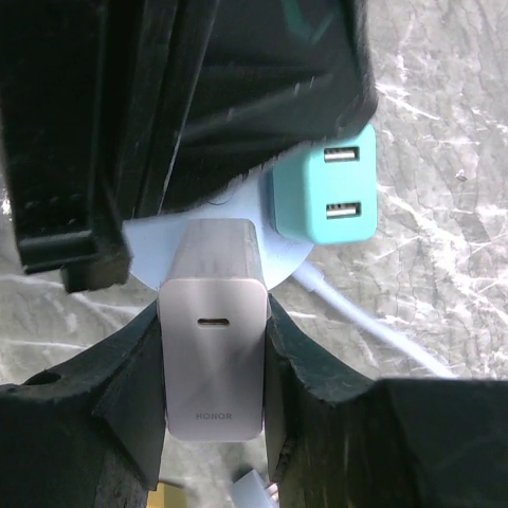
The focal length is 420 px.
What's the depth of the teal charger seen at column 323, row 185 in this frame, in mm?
The depth is 133 mm.
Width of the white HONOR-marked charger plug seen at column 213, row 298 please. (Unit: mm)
Best guess: 27 mm.
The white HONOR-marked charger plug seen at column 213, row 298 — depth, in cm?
The white HONOR-marked charger plug seen at column 213, row 298 sits about 10.8 cm away.
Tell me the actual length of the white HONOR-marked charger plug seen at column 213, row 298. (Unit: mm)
75 mm end to end.
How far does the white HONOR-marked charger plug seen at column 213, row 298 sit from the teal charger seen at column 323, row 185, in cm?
Approximately 5.4 cm.
